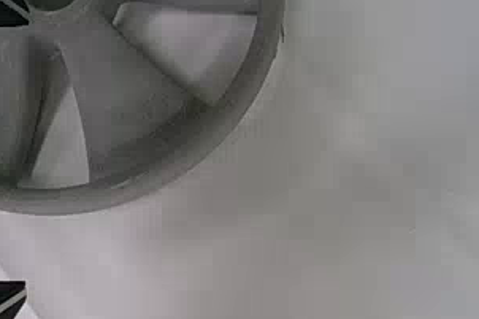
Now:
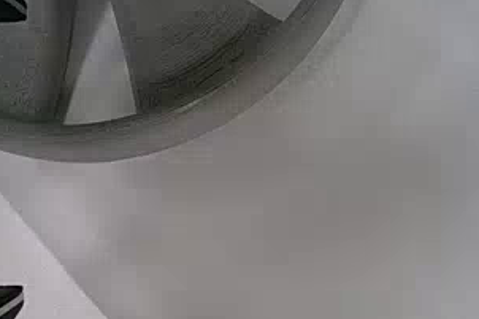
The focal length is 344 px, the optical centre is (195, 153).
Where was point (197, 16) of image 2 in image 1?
[140, 101]
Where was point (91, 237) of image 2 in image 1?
[56, 278]
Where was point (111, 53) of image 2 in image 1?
[74, 123]
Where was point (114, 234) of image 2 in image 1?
[75, 275]
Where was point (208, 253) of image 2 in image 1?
[150, 291]
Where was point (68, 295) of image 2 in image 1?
out of view
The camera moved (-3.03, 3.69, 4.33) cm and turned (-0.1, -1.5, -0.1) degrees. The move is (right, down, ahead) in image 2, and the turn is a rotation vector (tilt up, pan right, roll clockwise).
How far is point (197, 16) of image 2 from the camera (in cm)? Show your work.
Match in image 1: (140, 101)
Lens distortion: small
Without the rotation = (140, 101) rotated by (0.1, 1.5, 0.1) degrees = (149, 100)
Disparity in y = 100 - 16 = 84 px
Pixels from centre = 100 - 153 = -53 px
Depth = (focal length × move down - pixels from centre × move ahead) / disparity = (344 × 3.69 - (-53) × 4.33) / 84 = (1269.36 - (-229.49)) / 84 = 1498.85 / 84 = 17.8 cm
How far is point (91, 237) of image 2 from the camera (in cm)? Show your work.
Match in image 1: (56, 278)
Lens distortion: small
Without the rotation = (56, 278) rotated by (0.1, 1.5, 0.1) degrees = (66, 276)
Disparity in y = 276 - 237 = 39 px
Pixels from centre = 276 - 153 = 123 px
Depth = (focal length × move down - pixels from centre × move ahead) / disparity = (344 × 3.69 - 123 × 4.33) / 39 = (1269.36 - 532.59) / 39 = 736.77 / 39 = 18.9 cm
